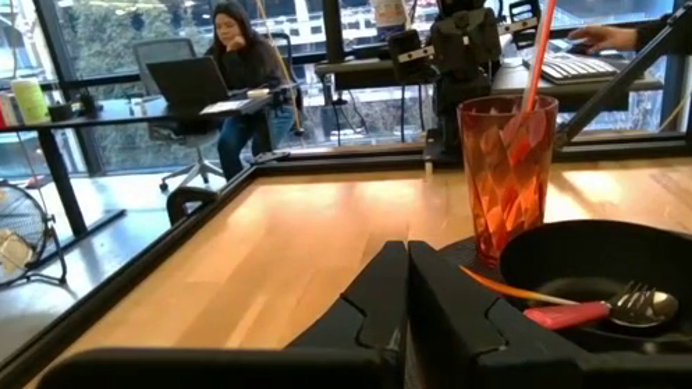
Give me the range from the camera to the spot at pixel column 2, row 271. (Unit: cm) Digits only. 204.4
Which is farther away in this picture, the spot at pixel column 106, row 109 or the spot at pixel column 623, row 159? spot at pixel column 106, row 109
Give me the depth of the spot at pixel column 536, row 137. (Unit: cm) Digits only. 40.4
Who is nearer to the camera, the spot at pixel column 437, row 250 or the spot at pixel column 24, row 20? spot at pixel column 437, row 250
